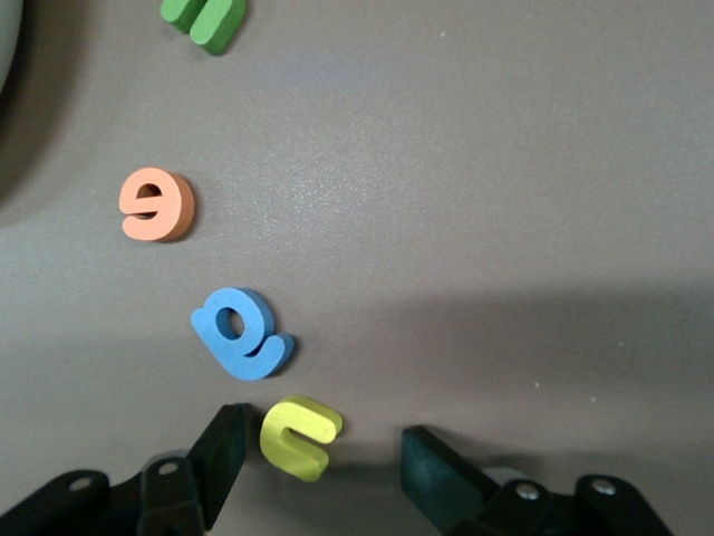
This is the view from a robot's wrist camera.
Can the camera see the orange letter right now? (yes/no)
Yes
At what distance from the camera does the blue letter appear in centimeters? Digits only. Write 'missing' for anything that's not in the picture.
15.3
